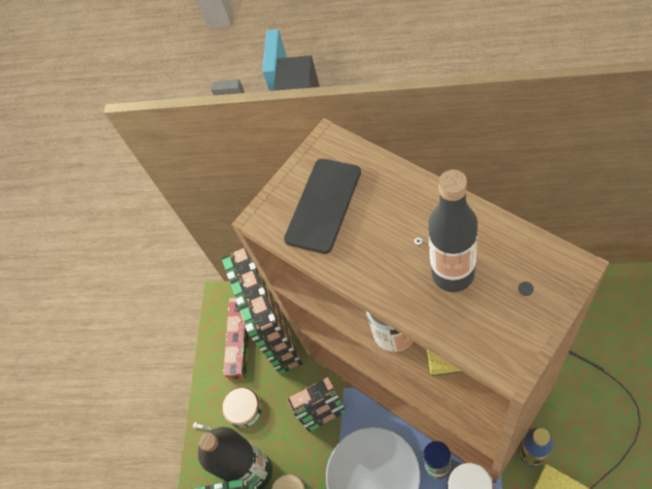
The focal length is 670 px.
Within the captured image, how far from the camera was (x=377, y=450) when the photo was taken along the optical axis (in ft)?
4.70

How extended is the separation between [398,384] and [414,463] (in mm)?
215

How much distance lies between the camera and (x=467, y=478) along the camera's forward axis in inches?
49.68

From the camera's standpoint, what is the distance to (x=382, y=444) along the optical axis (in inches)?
56.23

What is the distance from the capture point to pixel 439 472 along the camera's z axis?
1308mm

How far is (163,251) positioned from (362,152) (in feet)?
6.08

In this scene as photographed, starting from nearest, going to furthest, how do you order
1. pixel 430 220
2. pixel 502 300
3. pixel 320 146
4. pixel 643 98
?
pixel 430 220 → pixel 502 300 → pixel 320 146 → pixel 643 98

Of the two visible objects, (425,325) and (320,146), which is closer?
(425,325)

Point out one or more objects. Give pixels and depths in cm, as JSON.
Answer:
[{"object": "phone", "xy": [322, 206], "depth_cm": 100.1}, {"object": "box", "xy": [236, 343], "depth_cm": 157.8}, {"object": "bottle", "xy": [536, 446], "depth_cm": 125.6}]

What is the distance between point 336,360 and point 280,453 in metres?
0.24

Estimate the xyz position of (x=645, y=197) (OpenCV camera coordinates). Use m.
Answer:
(0.710, -0.105, 1.445)

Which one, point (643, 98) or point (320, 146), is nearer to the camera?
point (320, 146)

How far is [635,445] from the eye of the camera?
1.35m

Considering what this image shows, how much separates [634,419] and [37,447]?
202.1cm

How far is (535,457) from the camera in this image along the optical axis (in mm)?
1287

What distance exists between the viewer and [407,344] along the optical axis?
1081 mm

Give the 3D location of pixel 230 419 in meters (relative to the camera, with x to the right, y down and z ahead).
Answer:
(-0.212, 0.390, 1.494)

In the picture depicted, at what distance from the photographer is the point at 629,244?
163.9 centimetres
